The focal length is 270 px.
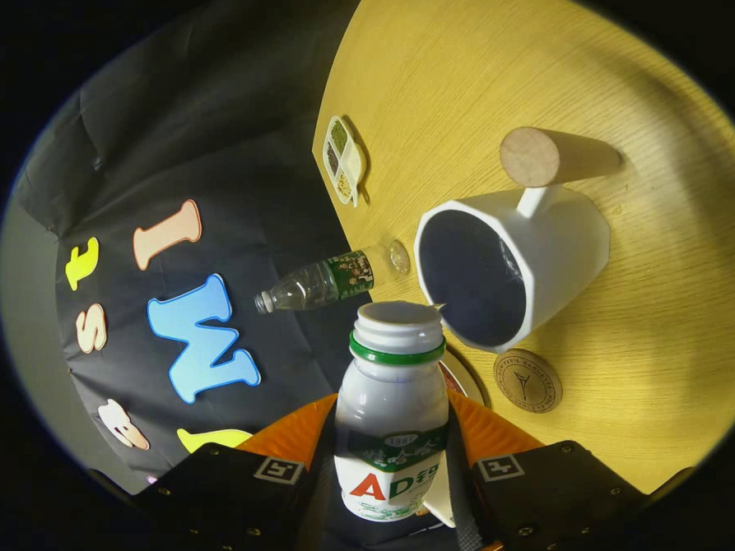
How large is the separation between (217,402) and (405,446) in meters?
0.675

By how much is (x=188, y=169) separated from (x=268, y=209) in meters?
0.425

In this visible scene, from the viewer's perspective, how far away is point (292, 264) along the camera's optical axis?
2.241 feet

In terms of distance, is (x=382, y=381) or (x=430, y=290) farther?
(x=430, y=290)

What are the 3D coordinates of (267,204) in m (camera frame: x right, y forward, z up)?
(-0.295, 0.733, 0.240)

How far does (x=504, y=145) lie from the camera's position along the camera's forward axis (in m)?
0.076

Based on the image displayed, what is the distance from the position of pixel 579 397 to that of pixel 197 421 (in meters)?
0.817

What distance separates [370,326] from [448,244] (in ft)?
0.249

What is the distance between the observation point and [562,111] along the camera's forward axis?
0.121 meters

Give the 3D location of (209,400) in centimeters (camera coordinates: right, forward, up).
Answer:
(-42.3, 54.3, -36.0)

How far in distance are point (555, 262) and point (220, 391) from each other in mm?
735

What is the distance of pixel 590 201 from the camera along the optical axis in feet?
0.434

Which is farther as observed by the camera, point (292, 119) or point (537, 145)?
point (292, 119)

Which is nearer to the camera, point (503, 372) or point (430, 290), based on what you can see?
point (430, 290)

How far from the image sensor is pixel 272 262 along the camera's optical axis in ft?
2.229

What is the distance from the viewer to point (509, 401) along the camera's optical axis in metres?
0.265

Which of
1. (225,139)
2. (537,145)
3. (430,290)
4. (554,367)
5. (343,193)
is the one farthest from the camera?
(225,139)

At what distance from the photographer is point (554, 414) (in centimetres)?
20.2

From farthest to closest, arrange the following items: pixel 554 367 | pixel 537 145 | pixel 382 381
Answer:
1. pixel 554 367
2. pixel 382 381
3. pixel 537 145

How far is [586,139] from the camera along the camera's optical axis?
0.240 feet

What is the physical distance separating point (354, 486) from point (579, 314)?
0.705ft

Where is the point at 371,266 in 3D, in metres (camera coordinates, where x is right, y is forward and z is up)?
(0.005, 0.375, 0.014)

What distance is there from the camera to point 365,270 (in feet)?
1.214
